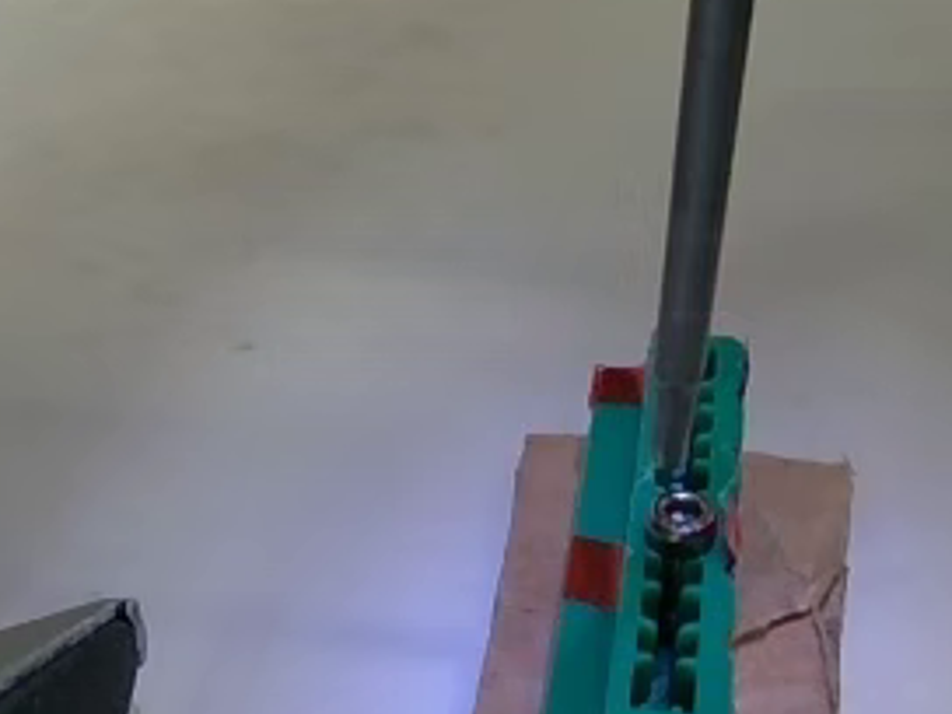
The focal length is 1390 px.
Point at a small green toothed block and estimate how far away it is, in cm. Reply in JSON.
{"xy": [638, 652], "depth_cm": 9.4}
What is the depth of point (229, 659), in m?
0.112
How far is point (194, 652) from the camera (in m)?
0.112
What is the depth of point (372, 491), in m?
0.124
